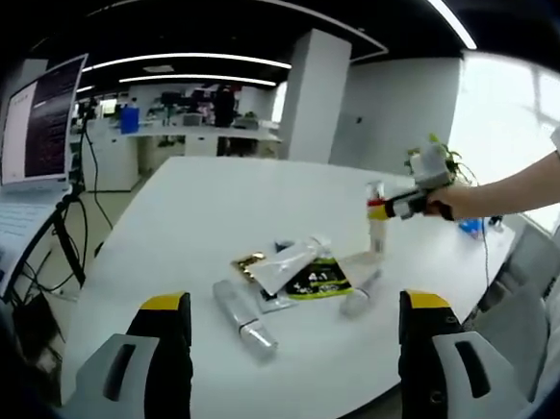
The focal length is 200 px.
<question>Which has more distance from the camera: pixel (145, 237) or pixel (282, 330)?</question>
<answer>Pixel (145, 237)</answer>
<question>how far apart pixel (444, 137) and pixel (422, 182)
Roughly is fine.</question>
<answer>2.4m</answer>
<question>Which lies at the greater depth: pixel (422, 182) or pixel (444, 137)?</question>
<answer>Pixel (444, 137)</answer>
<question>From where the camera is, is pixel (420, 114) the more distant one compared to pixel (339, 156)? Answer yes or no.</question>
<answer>No</answer>
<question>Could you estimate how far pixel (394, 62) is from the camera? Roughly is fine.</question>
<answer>2.2m</answer>
